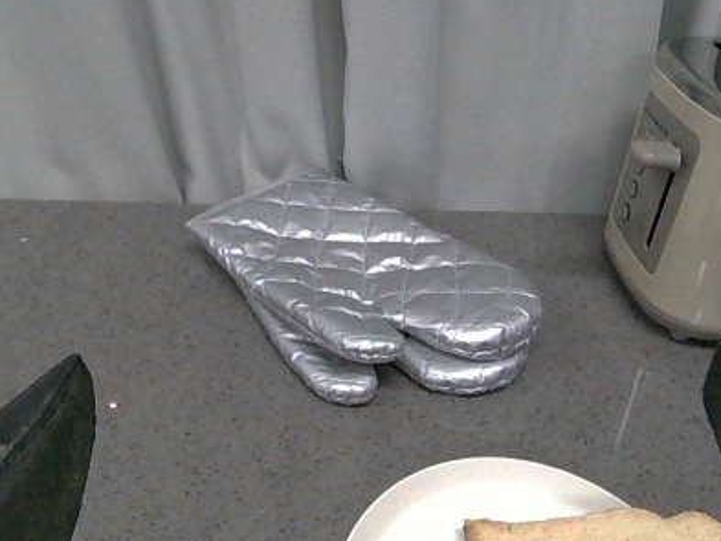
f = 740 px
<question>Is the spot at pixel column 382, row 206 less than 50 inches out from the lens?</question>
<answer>Yes</answer>
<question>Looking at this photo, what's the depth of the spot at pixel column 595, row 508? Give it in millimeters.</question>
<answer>Looking through the camera, the spot at pixel column 595, row 508 is about 423 millimeters away.</answer>
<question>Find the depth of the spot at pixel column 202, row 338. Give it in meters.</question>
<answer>The spot at pixel column 202, row 338 sits 0.530 meters from the camera.</answer>
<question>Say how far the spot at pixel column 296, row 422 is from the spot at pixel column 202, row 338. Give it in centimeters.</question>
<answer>The direct distance between the spot at pixel column 296, row 422 and the spot at pixel column 202, row 338 works out to 10.6 centimeters.</answer>
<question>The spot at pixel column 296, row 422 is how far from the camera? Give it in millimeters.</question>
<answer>The spot at pixel column 296, row 422 has a depth from the camera of 470 millimeters.</answer>
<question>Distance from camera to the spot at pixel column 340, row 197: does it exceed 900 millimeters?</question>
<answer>No</answer>
